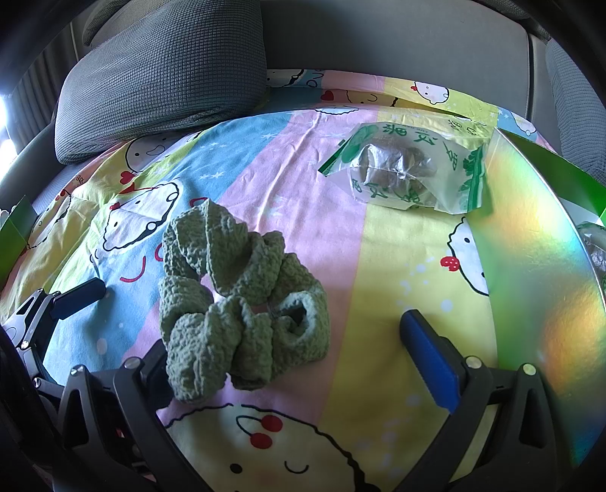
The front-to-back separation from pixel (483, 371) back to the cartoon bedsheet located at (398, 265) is 7.3 cm.
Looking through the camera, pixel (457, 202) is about 11.7 cm away.
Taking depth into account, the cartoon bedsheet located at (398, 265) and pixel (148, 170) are 33.3 cm apart.
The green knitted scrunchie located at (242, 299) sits 8.2 cm from the camera.
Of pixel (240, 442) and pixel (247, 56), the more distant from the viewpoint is pixel (247, 56).
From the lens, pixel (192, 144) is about 28.2 cm away.
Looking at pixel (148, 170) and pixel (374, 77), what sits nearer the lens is pixel (148, 170).
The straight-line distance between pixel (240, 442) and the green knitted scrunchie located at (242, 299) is 6.8 cm.
